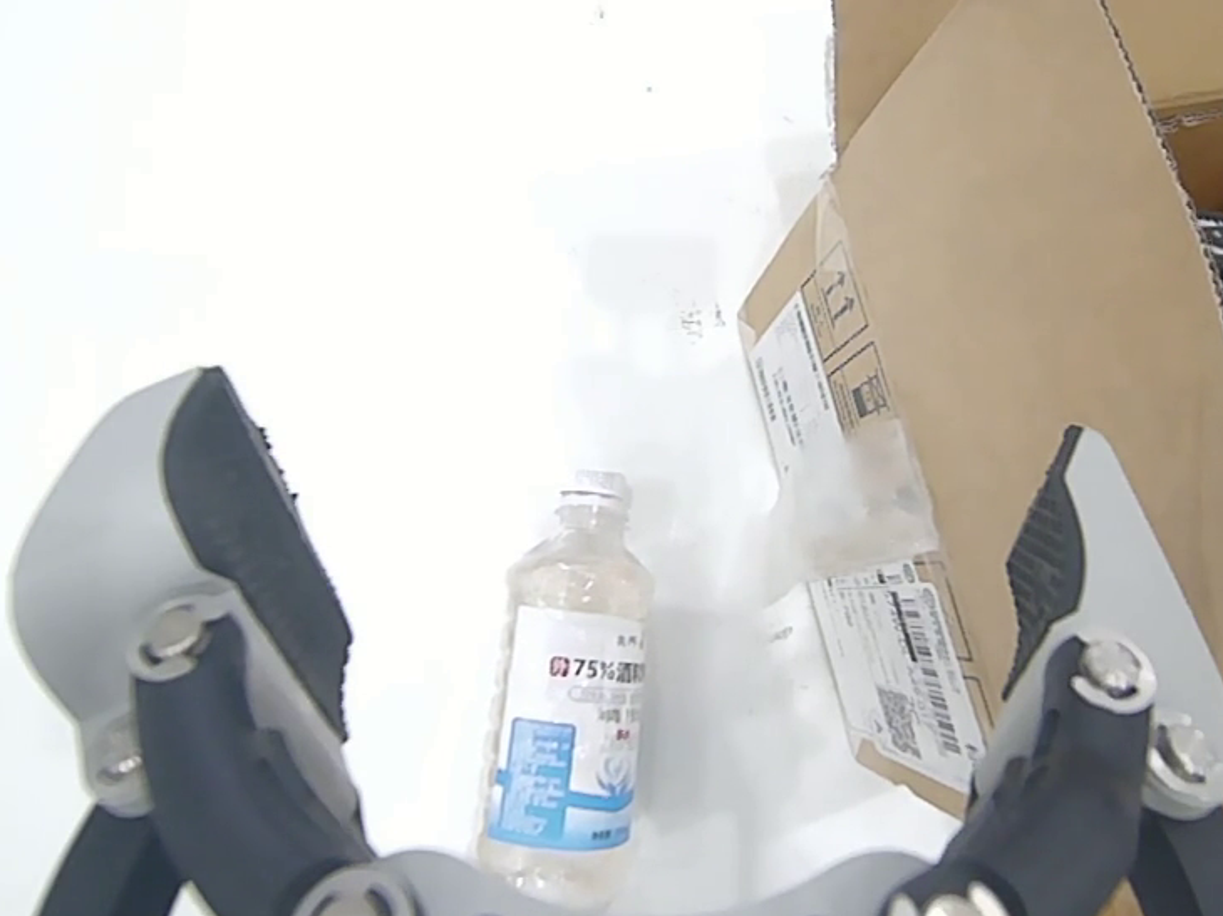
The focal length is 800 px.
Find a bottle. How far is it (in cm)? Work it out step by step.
Location: (558, 784)
Edges: (498, 679), (640, 694)
Span in pixels = √((640 − 498)² + (694 − 679)²) = 143 px
True span ≈ 6.3 cm
Distance from the camera = focal length × true span / span in pixels = 800 × 6.3 / 143 = 35.2 cm
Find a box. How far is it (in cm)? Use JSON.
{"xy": [997, 268], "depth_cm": 21.0}
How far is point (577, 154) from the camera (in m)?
0.476
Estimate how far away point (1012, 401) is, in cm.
21.0
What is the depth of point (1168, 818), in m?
0.082
